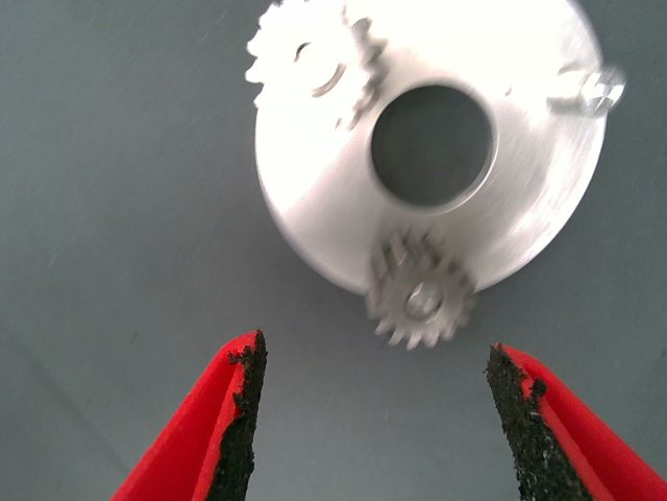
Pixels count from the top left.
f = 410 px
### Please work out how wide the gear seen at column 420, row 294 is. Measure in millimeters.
About 40 millimeters.

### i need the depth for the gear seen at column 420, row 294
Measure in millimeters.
About 151 millimeters.

